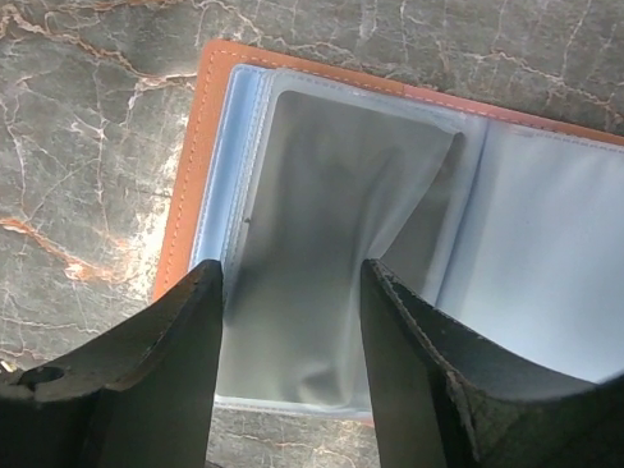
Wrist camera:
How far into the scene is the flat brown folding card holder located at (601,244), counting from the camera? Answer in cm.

15.6 cm.

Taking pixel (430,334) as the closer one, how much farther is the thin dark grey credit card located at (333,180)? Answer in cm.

6.4 cm.

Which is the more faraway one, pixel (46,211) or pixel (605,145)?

Pixel (46,211).

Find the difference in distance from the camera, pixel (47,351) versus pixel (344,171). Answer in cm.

3.2 cm.

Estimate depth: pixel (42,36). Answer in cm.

16.4 cm.

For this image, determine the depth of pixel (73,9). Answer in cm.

16.2 cm.

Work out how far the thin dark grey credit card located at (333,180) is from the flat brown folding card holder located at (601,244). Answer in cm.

7.7 cm.

